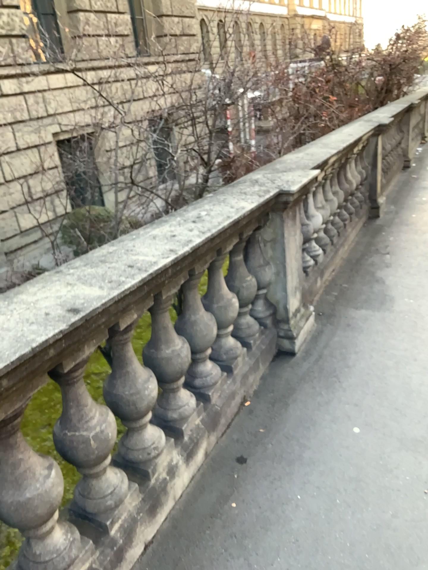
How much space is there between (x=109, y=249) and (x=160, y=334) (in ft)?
1.34

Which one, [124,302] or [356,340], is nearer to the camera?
[124,302]

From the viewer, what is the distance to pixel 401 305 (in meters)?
3.40

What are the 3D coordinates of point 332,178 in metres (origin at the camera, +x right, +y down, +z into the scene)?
(1.05, -0.89, 4.22)

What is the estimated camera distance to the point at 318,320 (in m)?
3.32

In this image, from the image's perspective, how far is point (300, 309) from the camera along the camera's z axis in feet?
9.95

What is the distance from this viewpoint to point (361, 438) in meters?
2.21

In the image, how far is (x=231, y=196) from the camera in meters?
2.36

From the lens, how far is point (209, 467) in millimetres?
2119

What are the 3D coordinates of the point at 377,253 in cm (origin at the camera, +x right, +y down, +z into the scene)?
(151, -23, 442)

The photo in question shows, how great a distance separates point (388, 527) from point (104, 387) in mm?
1169

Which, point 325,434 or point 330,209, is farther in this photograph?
point 330,209

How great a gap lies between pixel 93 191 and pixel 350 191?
2.81 meters

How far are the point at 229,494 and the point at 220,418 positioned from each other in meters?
0.39

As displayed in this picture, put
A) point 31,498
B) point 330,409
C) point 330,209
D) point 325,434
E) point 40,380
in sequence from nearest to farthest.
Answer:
point 40,380 < point 31,498 < point 325,434 < point 330,409 < point 330,209

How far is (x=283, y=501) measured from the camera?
1.92 metres

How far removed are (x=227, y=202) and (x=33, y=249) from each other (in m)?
1.07

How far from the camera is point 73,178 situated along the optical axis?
2852 millimetres

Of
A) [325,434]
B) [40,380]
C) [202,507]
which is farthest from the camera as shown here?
[325,434]

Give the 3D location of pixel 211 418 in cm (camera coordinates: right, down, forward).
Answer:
(-1, 65, 223)

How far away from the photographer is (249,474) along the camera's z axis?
81.1 inches

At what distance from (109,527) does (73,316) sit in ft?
2.72

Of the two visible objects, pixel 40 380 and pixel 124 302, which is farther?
pixel 124 302
